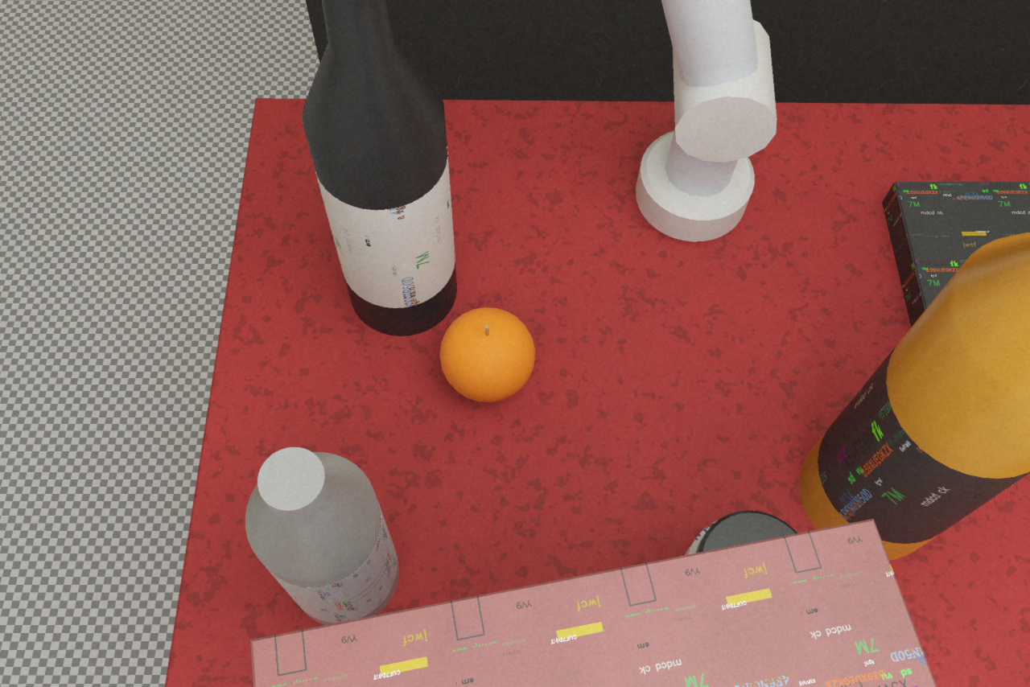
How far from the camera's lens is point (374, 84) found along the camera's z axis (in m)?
0.467

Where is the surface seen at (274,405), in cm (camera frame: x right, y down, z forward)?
(-16.0, 4.1, 63.6)

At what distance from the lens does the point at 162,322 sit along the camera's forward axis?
147.2cm

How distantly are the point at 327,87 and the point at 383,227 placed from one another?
0.305 ft

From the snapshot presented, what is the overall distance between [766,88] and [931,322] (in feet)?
0.701

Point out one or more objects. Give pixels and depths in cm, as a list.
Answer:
- bottle [323, 535]: 45.0 cm

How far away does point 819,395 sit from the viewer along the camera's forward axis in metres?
0.646

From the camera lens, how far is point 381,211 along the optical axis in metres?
0.529

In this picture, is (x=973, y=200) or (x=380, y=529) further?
(x=973, y=200)

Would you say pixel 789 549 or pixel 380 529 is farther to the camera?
pixel 380 529

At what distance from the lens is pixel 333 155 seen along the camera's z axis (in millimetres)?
495

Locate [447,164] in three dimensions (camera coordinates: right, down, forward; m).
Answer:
(-0.039, -0.102, 0.545)

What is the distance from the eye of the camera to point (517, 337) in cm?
60.3

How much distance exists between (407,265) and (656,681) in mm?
352

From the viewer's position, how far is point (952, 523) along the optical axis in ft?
1.742

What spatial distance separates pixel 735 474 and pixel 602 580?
34.6 cm

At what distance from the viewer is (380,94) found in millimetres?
471

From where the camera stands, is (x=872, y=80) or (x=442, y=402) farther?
(x=872, y=80)
